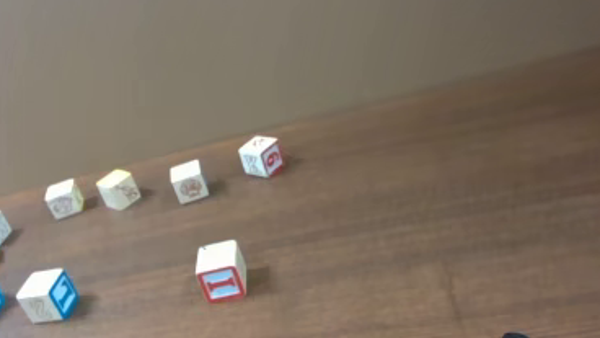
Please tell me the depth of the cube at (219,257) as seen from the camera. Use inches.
Depth: 15.1 inches.
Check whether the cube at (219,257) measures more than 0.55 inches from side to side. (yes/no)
Yes.
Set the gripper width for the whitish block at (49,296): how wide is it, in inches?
1.7 inches, roughly.
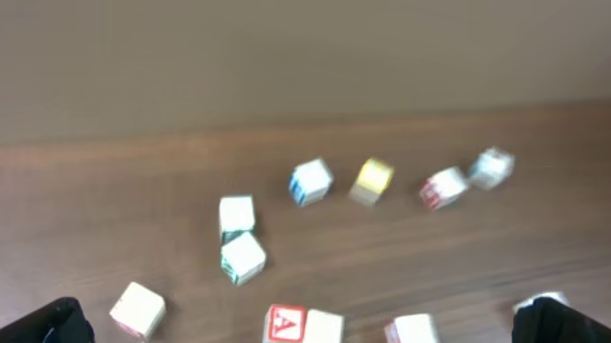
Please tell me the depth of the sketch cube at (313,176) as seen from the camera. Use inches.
Depth: 18.1 inches.
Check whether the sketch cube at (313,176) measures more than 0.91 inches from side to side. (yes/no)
Yes.
